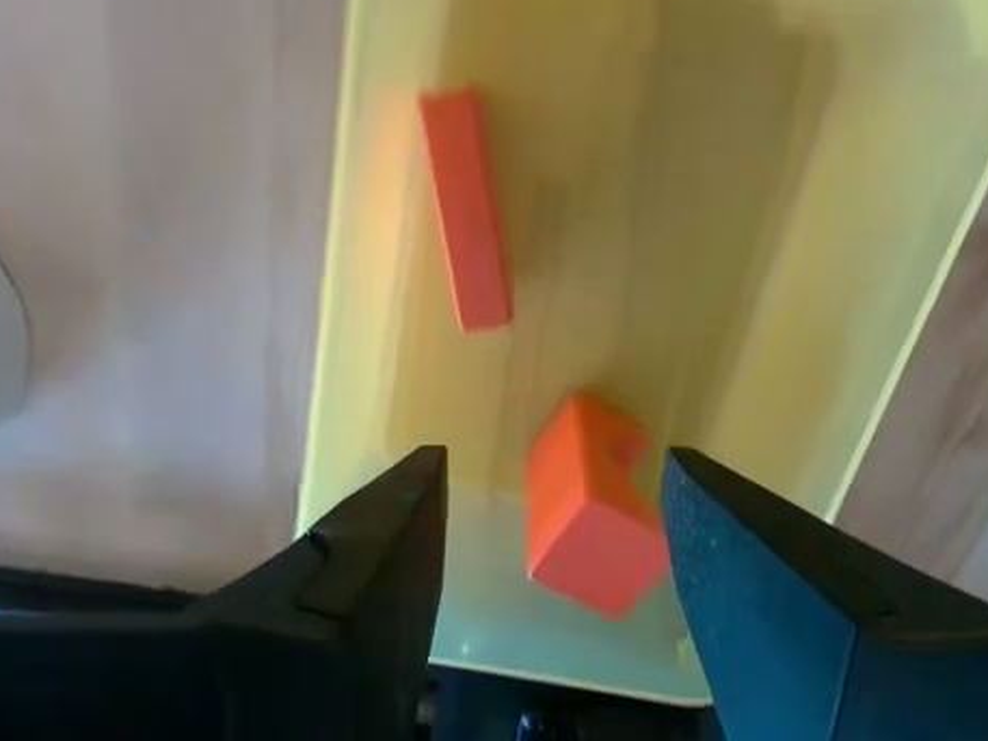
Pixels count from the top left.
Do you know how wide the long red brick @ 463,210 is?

1.5 cm

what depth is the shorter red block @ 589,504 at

17.3 cm

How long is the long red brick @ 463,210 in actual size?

6.0 cm

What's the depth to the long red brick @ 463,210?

17.5 cm

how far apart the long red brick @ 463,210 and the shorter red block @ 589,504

7.9 cm

